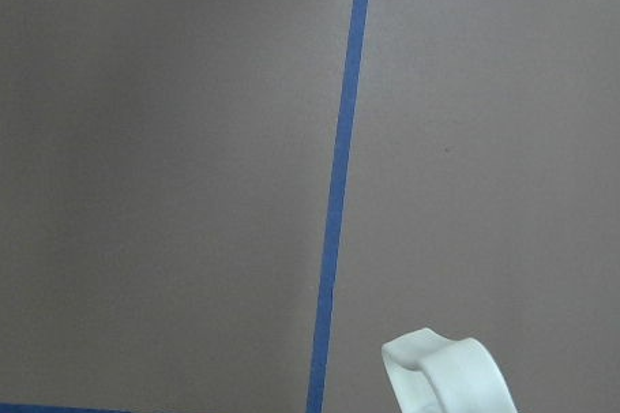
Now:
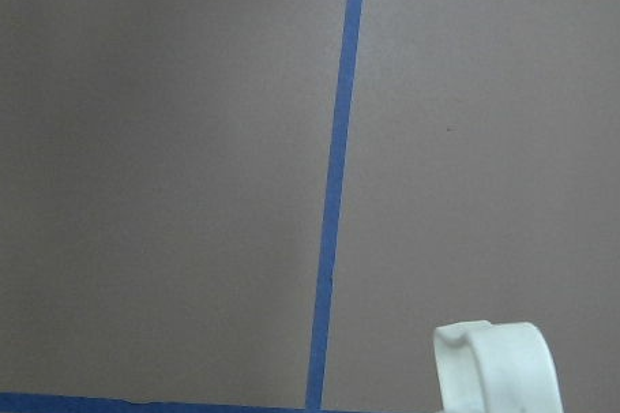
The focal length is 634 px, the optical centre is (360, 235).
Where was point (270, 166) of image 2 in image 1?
[274, 186]
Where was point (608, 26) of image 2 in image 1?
[602, 49]
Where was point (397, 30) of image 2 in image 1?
[397, 54]
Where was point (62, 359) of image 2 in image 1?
[71, 372]
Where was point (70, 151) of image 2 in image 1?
[81, 172]
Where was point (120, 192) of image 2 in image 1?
[129, 211]
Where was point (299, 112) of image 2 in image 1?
[302, 133]
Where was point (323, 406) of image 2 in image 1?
out of view
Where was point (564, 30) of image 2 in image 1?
[560, 53]
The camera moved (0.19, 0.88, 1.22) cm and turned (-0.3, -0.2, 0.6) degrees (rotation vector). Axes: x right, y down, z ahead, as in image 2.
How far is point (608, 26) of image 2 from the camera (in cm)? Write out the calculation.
Same point in image 1: (602, 49)
Lens distortion: small
With the camera's turn undone = (602, 49) rotated by (0.3, 0.2, -0.6) degrees = (603, 43)
Parallax in y = 43 − 26 = 17 px
Pixels from centre = 43 − 235 = -192 px
Depth = (focal length × move down − pixels from centre × move ahead) ÷ parallax = (634 × 0.88 − (-192) × 1.22) ÷ 17 = (557.92 − (-234.24)) ÷ 17 = 792.16 ÷ 17 = 46.6 cm
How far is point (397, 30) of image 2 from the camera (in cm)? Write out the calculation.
Same point in image 1: (397, 54)
Lens distortion: small
With the camera's turn undone = (397, 54) rotated by (0.3, 0.2, -0.6) degrees = (397, 50)
Parallax in y = 50 − 30 = 20 px
Pixels from centre = 50 − 235 = -185 px
Depth = (focal length × move down − pixels from centre × move ahead) ÷ parallax = (634 × 0.88 − (-185) × 1.22) ÷ 20 = (557.92 − (-225.7)) ÷ 20 = 783.62 ÷ 20 = 39.2 cm
